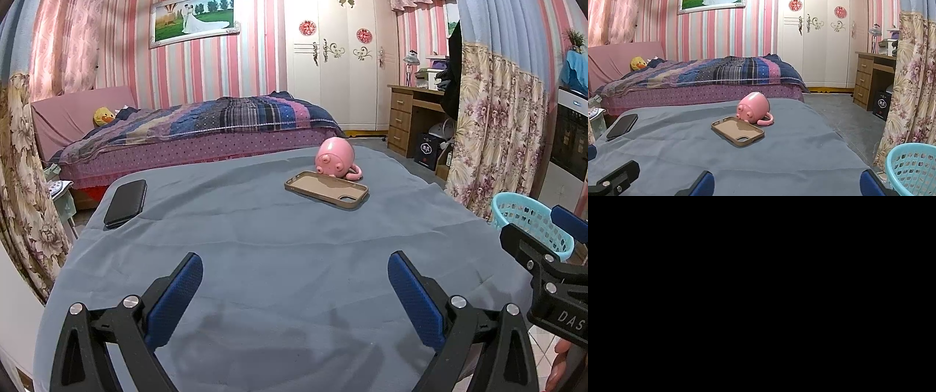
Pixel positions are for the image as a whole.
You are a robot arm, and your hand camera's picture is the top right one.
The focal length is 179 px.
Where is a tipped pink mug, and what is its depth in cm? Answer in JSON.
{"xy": [754, 108], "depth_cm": 45.4}
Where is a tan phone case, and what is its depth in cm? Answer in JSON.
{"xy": [738, 132], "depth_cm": 42.2}
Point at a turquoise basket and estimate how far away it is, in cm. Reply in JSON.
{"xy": [933, 181], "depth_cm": 33.8}
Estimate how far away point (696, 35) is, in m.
2.757
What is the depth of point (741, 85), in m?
1.304
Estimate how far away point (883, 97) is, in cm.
188.1
